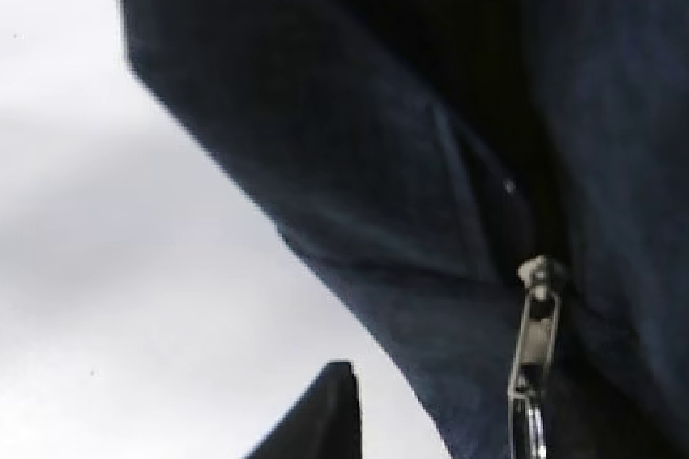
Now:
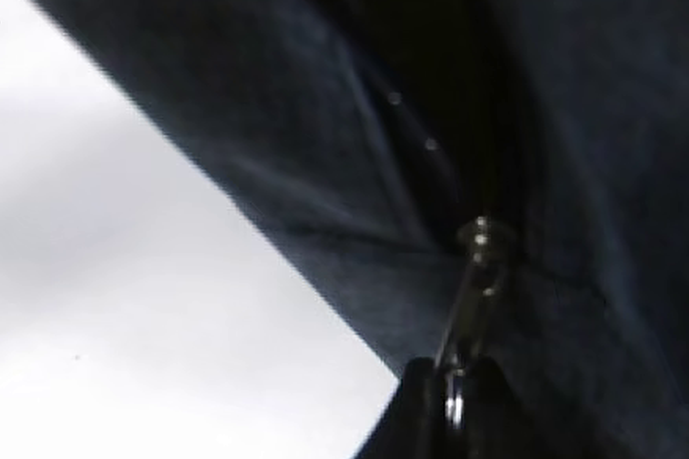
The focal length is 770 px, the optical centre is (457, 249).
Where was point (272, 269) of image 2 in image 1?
[304, 288]
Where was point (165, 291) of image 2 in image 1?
[200, 306]
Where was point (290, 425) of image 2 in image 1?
hidden
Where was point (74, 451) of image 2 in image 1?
out of view
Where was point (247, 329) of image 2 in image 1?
[281, 345]
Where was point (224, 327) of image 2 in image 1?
[258, 343]
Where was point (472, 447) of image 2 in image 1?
on the gripper
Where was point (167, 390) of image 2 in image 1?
[204, 403]
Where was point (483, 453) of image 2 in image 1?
on the gripper
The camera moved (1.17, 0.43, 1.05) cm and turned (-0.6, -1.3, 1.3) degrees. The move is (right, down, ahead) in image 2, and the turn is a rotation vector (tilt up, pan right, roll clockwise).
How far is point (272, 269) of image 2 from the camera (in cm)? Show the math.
Same point in image 1: (304, 288)
Lens distortion: small
Corrected for the turn = (304, 288) rotated by (0.6, 1.3, -1.3) degrees = (323, 283)
Parallax in x = 323 - 272 = 51 px
Pixels from centre = 323 - 457 = -134 px
Depth = (focal length * move right - pixels from centre * move ahead) / parallax = (770 * 1.17 - (-134) * 1.05) / 51 = (900.9 - (-140.7)) / 51 = 1041.6 / 51 = 20.4 cm
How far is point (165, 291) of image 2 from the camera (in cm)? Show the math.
Same point in image 1: (200, 306)
Lens distortion: small
Corrected for the turn = (200, 306) rotated by (0.6, 1.3, -1.3) degrees = (221, 303)
Parallax in x = 221 - 165 = 56 px
Pixels from centre = 221 - 457 = -236 px
Depth = (focal length * move right - pixels from centre * move ahead) / parallax = (770 * 1.17 - (-236) * 1.05) / 56 = (900.9 - (-247.8)) / 56 = 1148.7 / 56 = 20.5 cm
